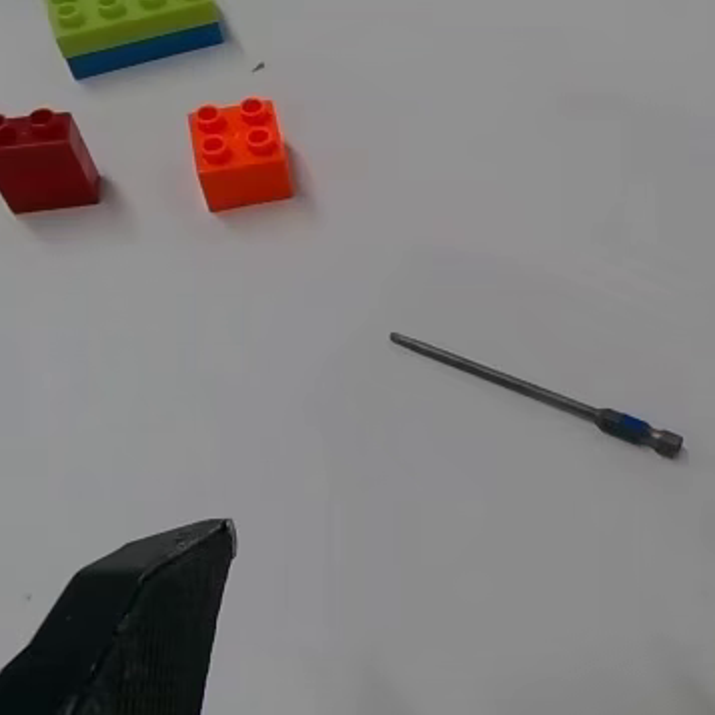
the small orange brick grip opening = 1.2 inches.
